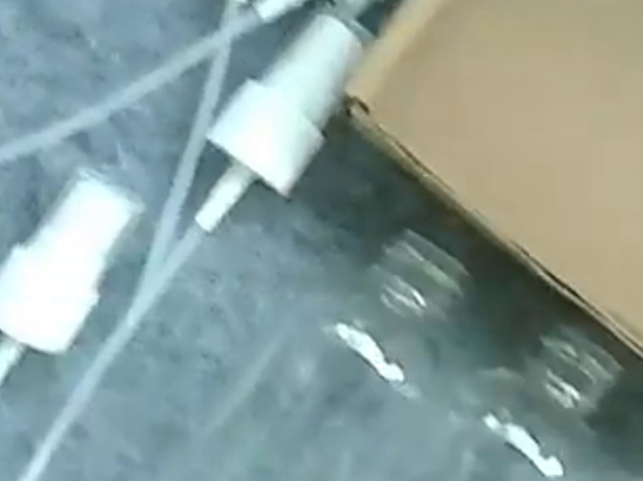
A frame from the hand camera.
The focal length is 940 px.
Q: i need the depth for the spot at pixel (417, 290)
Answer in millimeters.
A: Approximately 232 millimeters.
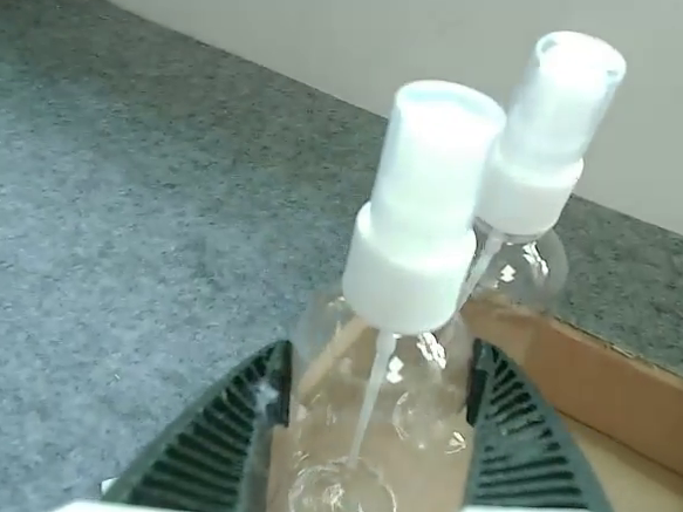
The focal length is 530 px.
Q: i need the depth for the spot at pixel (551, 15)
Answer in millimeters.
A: Approximately 284 millimeters.
